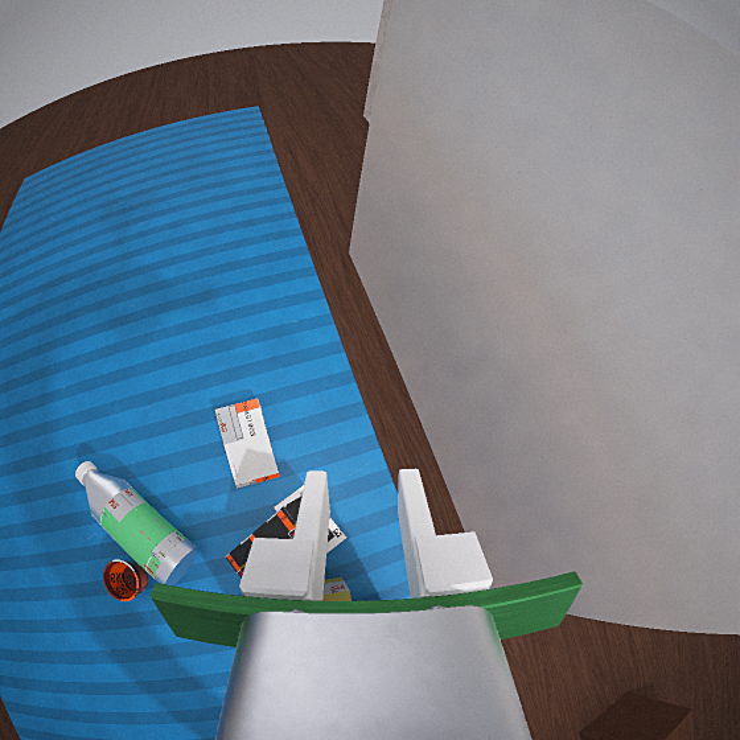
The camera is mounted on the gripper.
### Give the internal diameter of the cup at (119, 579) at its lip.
Approximately 4.6 centimetres.

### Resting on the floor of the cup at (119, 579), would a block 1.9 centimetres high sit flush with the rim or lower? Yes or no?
Yes.

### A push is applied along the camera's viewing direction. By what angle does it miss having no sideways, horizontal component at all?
Approximately 26°.

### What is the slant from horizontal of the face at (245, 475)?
Approximately 16°.

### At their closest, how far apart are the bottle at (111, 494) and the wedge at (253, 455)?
Approximately 8.9 centimetres.

